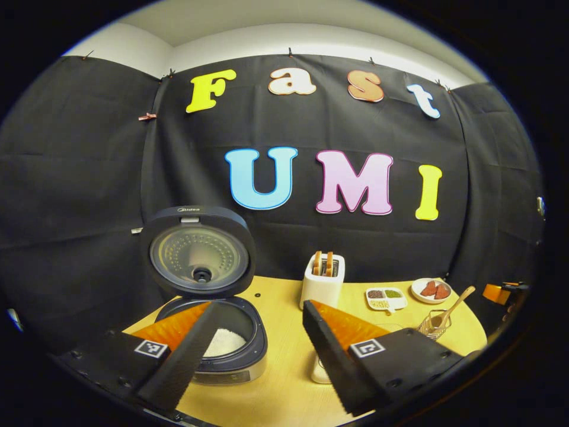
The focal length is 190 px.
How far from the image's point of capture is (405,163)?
2.298ft

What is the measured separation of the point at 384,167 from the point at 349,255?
46.2 centimetres

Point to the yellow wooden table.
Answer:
(284, 391)

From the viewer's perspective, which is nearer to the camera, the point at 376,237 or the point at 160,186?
the point at 376,237

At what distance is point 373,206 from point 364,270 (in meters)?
0.331

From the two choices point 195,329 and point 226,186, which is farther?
point 226,186

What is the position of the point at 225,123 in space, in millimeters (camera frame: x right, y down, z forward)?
(-281, -517, 815)

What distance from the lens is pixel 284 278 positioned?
2.770 ft

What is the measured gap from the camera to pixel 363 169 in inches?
29.26

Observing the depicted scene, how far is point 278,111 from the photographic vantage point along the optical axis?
77.3 centimetres

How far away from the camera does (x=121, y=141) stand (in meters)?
0.652

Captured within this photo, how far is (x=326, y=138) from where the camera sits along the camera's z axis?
753 millimetres

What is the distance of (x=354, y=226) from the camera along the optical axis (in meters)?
0.778

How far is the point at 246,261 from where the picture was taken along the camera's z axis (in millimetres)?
370

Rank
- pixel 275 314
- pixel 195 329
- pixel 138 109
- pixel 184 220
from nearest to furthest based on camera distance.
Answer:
1. pixel 195 329
2. pixel 184 220
3. pixel 275 314
4. pixel 138 109

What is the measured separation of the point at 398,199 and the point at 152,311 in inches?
58.36

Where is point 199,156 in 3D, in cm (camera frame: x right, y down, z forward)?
(-42.7, -33.7, 85.7)

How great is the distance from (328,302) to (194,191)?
0.807m
